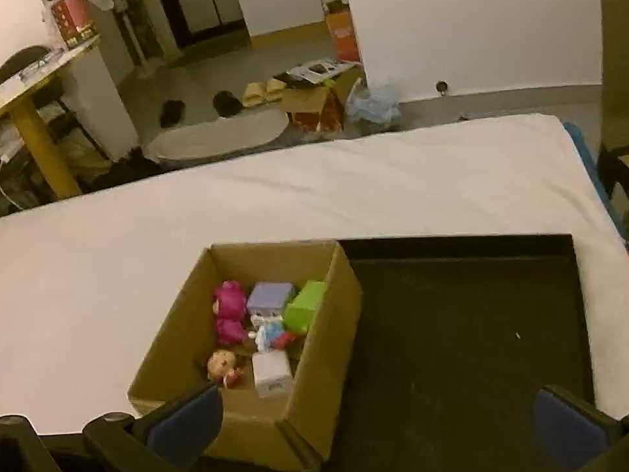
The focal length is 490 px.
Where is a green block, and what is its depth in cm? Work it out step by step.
Pixel: (292, 313)
Opposite edges: (291, 331), (313, 281)
Size in the image = sqrt((313 - 291)^2 + (331 - 281)^2) = 55 px
Real size ≈ 5.1 cm
Distance = focal length * real size / size in the image = 490 * 5.1 / 55 = 45.4 cm
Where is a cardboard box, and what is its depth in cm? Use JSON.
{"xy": [314, 110], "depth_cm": 149.5}
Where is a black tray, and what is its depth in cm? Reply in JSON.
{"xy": [466, 324], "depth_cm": 44.8}
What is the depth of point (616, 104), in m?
0.668
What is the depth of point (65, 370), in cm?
49.3
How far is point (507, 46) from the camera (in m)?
1.394
